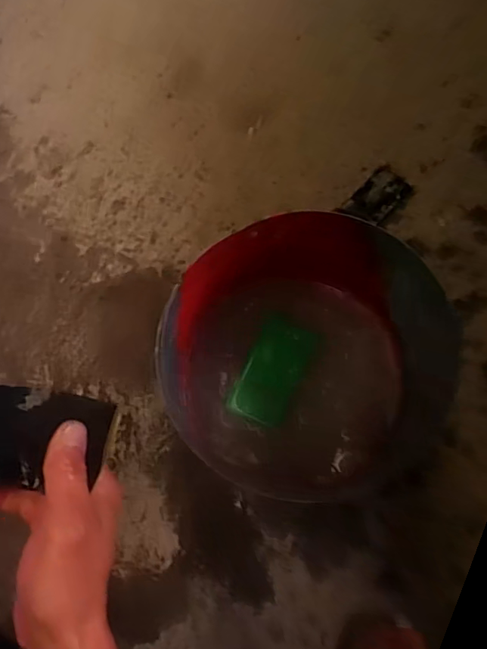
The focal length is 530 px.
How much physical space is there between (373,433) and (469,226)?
0.415m

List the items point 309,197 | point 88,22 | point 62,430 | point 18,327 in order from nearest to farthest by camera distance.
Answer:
point 62,430
point 18,327
point 309,197
point 88,22

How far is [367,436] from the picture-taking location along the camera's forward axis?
2.176 feet

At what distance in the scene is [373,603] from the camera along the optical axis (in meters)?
0.730

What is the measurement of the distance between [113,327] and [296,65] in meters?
0.580

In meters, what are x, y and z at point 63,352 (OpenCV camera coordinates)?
(-0.284, 0.043, 0.834)

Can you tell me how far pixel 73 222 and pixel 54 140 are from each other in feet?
0.558

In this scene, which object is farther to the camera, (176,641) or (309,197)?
(309,197)

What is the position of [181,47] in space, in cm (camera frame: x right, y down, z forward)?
(-12.0, -53.0, 102.0)

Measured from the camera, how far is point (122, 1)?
1060 mm

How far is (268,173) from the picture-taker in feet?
3.100

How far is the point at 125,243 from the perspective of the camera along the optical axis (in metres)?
0.891

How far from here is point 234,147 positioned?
0.951 meters

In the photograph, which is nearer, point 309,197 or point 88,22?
point 309,197

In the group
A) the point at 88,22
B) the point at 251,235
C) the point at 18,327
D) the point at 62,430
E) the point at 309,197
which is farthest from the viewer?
the point at 88,22

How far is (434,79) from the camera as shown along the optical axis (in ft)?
3.271

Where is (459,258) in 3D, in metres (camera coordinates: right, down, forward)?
(0.338, -0.104, 0.837)

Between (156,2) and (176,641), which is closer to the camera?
(176,641)

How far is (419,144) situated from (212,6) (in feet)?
1.566

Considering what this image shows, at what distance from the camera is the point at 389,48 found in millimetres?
1014

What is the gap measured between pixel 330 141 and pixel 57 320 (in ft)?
1.846

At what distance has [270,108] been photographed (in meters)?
0.959

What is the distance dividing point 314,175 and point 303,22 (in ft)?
1.009
